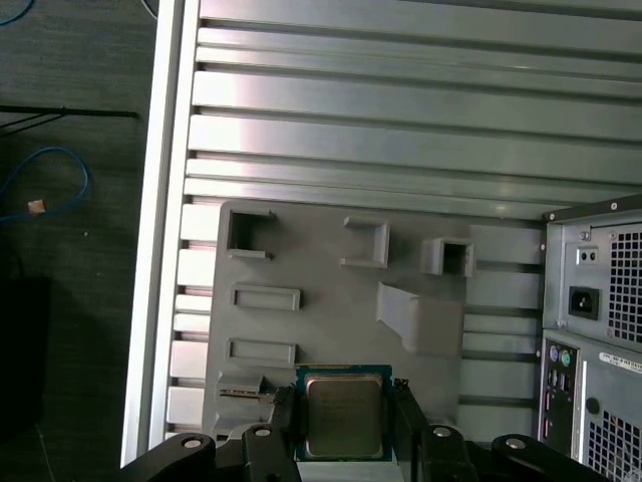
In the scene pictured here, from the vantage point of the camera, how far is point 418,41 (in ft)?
1.173

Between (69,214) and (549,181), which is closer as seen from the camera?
(549,181)

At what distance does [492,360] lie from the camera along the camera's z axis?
35.0 cm

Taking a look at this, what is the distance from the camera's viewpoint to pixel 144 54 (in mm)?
1219

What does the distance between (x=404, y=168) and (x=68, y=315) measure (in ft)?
3.966

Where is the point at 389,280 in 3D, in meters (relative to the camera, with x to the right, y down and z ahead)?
(0.059, 0.030, 0.343)

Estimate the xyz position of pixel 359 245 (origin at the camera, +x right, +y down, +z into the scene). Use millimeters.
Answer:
(33, 0, 344)

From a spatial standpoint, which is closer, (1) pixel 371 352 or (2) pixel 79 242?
(1) pixel 371 352

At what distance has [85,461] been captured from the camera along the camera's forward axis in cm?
118.1

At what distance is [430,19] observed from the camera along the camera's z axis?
358 millimetres

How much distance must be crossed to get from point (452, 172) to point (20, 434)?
1450 mm

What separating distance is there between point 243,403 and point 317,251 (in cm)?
14.4

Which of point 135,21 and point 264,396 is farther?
point 135,21

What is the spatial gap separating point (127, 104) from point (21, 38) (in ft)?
1.293

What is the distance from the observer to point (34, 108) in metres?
1.029

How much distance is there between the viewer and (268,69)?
356 millimetres

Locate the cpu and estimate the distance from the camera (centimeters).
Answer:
(343, 431), 15.0 centimeters

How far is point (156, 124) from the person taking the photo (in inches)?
13.78
